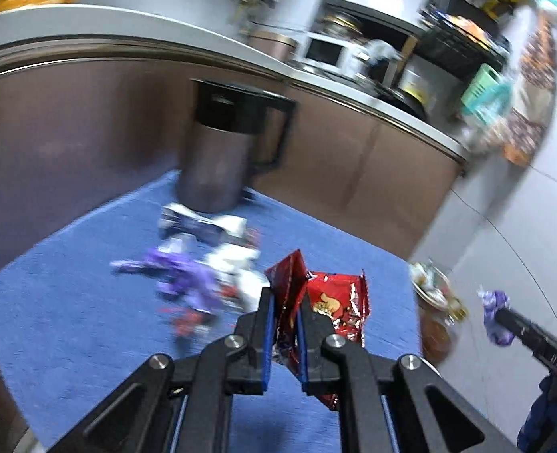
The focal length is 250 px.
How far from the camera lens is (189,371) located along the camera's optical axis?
0.063 metres

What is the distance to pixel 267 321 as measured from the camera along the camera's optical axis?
3.41 inches

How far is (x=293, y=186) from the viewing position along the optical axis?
1.207 meters

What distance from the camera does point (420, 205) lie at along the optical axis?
1.032 metres

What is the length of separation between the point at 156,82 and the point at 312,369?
0.491 meters

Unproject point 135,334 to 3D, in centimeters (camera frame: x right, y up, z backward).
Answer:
(-16.0, -11.9, -22.1)

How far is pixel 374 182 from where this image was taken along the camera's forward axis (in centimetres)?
106.3

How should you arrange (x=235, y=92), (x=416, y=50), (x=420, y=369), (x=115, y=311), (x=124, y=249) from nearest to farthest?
(x=420, y=369)
(x=115, y=311)
(x=124, y=249)
(x=235, y=92)
(x=416, y=50)

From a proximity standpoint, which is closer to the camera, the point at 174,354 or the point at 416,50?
the point at 174,354

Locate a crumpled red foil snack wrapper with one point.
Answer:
[337,304]

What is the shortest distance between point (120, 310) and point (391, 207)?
1.138 meters

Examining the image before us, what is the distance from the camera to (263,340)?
7.6cm

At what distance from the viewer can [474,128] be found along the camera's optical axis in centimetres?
66.9

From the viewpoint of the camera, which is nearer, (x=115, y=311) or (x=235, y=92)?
(x=115, y=311)

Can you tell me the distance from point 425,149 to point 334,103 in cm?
45.6

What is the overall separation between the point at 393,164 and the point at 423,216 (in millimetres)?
300

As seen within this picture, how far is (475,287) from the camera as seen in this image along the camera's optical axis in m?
0.701

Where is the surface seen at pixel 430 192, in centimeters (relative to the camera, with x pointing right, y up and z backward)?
(71.3, 16.2, -98.7)
